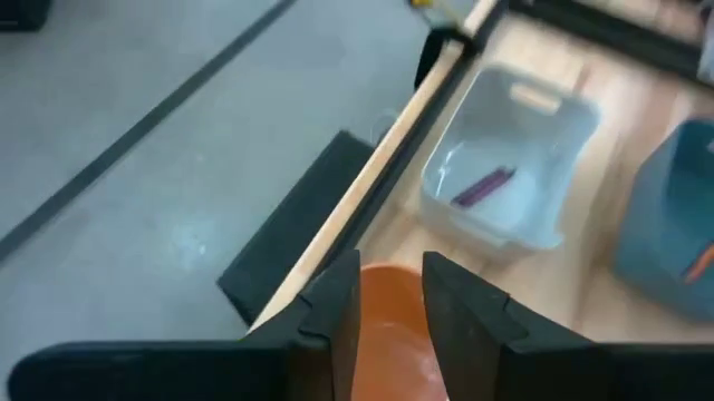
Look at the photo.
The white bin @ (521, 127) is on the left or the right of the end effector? Right
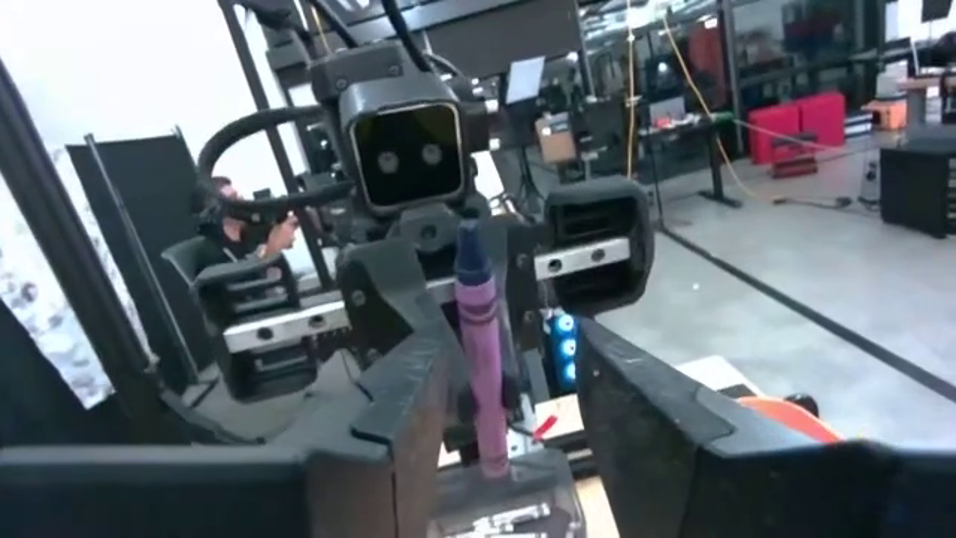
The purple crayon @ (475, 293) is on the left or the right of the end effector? Left
